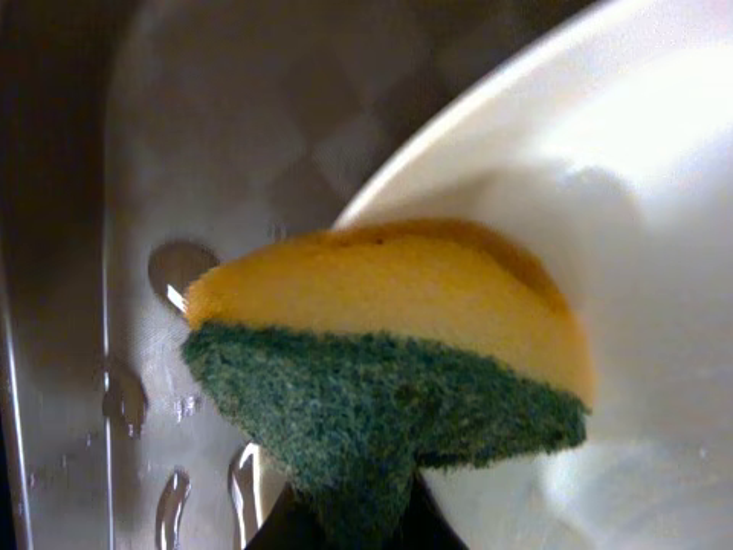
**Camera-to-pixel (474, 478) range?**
~0.097 metres.

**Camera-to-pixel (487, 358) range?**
~0.074 metres.

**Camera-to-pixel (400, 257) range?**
~0.081 metres.

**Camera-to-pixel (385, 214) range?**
~0.085 metres.

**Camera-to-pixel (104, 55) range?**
~0.087 metres.

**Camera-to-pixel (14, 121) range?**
~0.095 metres.

